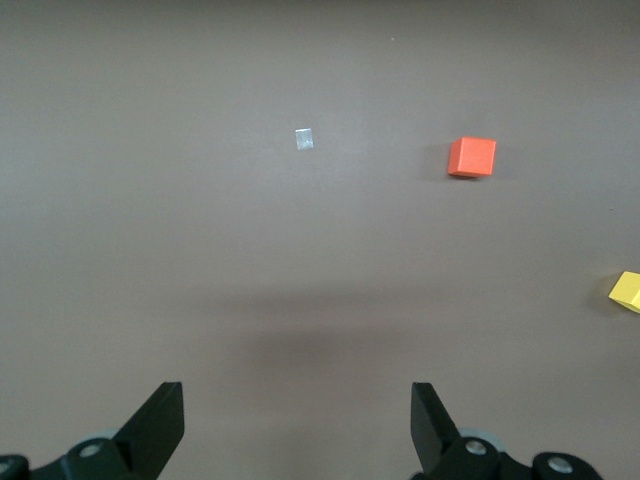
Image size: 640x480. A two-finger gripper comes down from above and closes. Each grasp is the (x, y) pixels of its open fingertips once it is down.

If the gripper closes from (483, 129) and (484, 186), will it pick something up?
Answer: Yes

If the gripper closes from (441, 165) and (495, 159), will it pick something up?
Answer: Yes

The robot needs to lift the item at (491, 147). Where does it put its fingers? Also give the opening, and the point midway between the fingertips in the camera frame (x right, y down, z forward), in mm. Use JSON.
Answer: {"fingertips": [[461, 186], [466, 127]], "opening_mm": 87, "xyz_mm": [207, -128, 568]}

